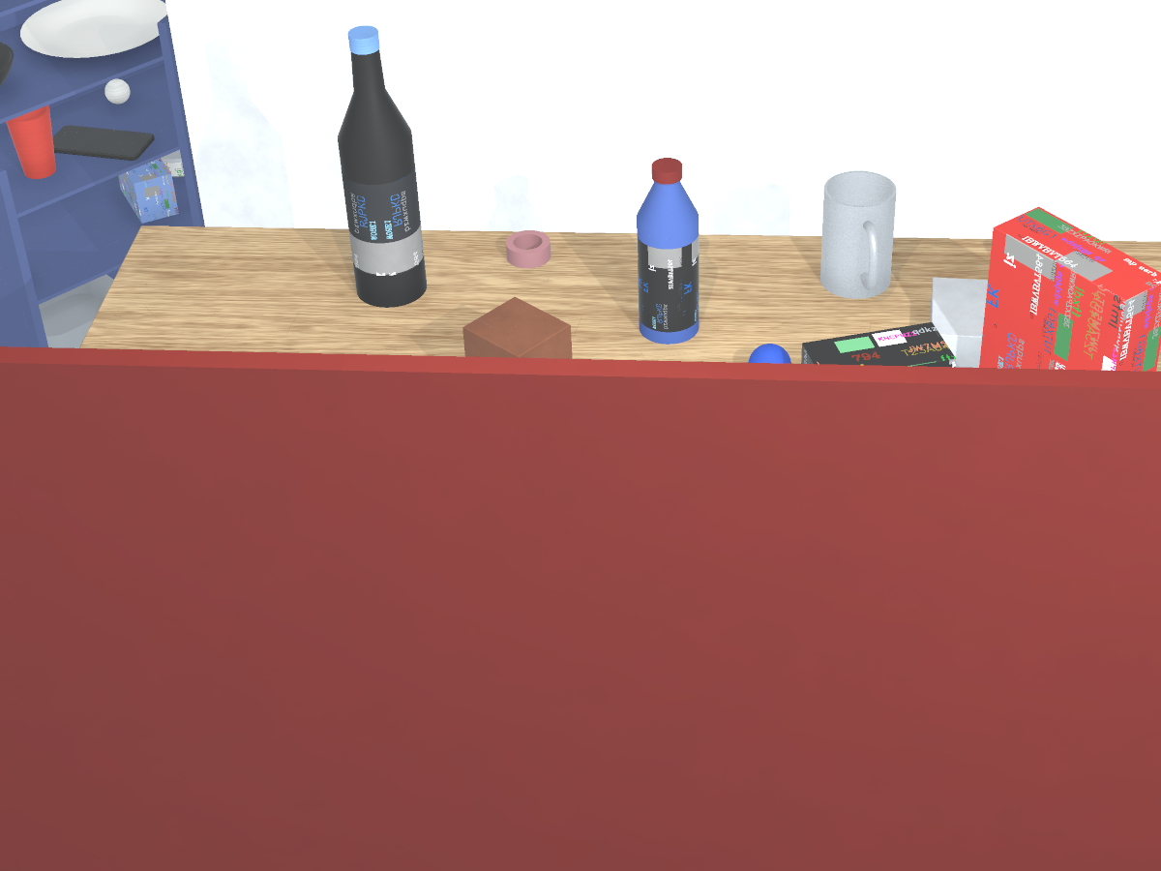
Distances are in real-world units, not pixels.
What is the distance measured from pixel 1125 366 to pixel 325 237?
917mm

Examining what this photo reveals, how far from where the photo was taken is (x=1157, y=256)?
2.150m

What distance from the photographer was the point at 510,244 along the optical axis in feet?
7.167

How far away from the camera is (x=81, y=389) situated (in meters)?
1.429

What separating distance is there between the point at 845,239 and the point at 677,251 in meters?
0.196

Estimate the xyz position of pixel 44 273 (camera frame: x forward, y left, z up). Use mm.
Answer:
(3121, 836, 253)

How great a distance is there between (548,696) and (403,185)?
68.3 cm

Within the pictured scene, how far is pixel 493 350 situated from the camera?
192.0 centimetres

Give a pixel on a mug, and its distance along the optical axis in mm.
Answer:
(857, 234), 2060 mm

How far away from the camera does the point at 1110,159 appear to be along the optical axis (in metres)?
2.401

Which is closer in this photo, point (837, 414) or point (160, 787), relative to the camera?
point (837, 414)

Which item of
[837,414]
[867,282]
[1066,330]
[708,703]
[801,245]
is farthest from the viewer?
[801,245]

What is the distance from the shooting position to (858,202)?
211.9 cm

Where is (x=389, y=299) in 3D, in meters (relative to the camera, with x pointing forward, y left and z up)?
(2.122, 0.203, 0.144)

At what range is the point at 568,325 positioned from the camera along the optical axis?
193.4 centimetres

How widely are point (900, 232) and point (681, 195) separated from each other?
0.598m

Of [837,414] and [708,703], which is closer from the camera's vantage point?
[837,414]

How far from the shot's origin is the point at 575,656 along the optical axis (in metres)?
1.545
